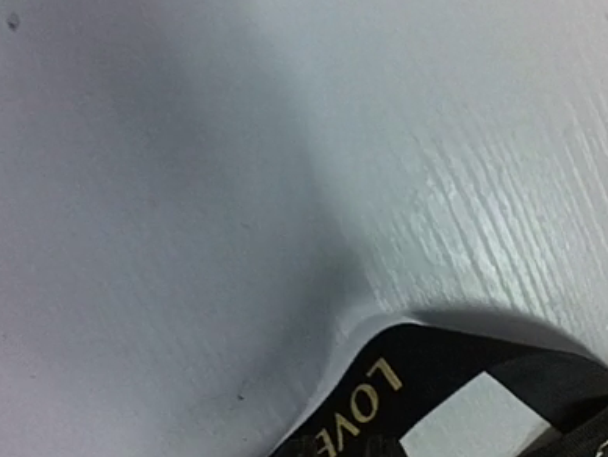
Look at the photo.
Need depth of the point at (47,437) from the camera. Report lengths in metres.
I'd estimate 0.152 metres.
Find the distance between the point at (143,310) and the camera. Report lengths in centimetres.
I'd say 13.8 centimetres.
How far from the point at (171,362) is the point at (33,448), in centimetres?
Best guess: 6.7 centimetres.
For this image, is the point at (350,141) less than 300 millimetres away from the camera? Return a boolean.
True
